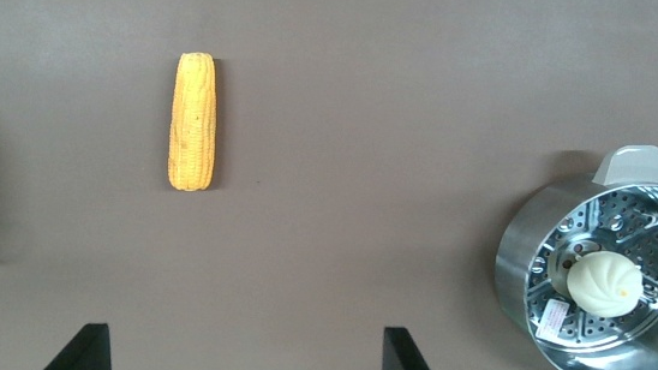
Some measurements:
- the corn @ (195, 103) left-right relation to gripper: left
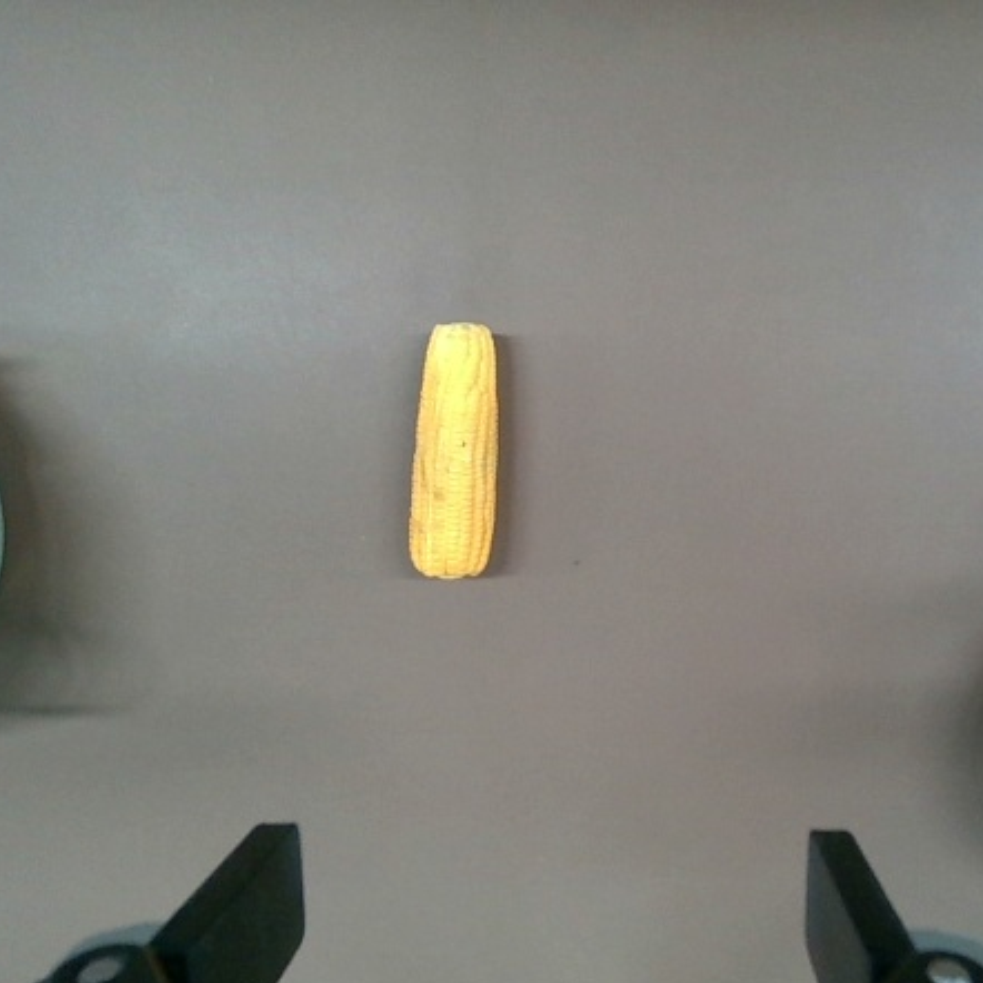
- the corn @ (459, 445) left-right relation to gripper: left
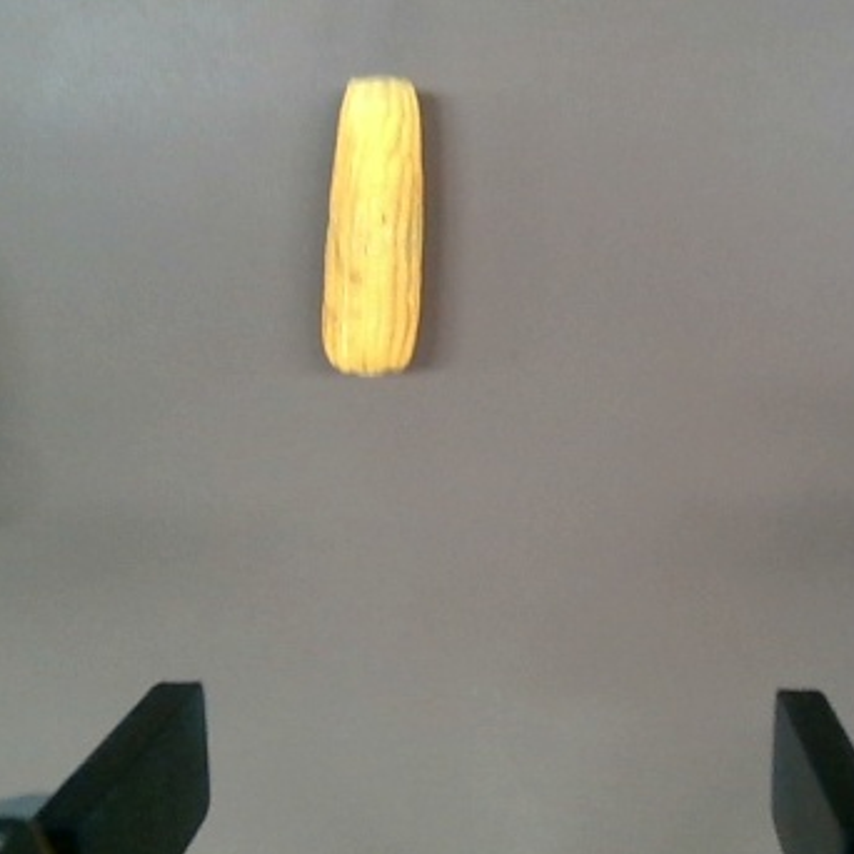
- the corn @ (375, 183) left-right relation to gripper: left
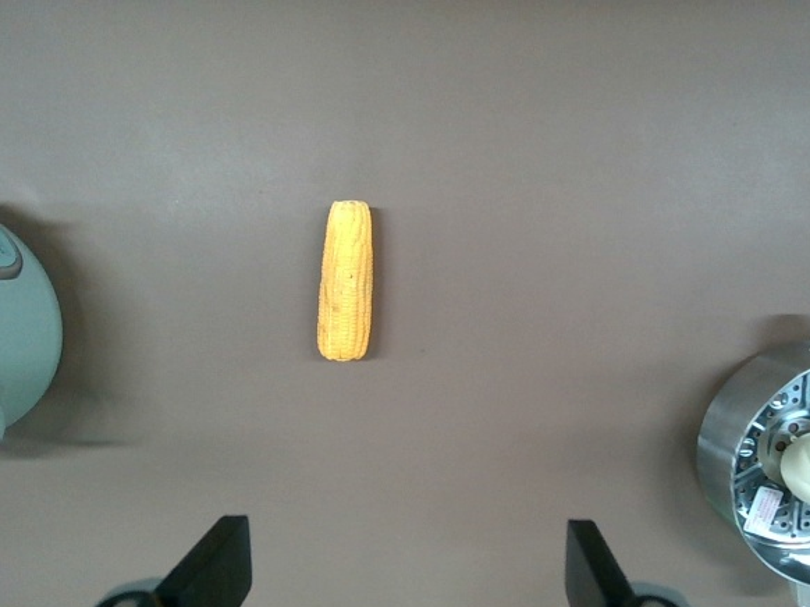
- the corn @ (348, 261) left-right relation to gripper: left
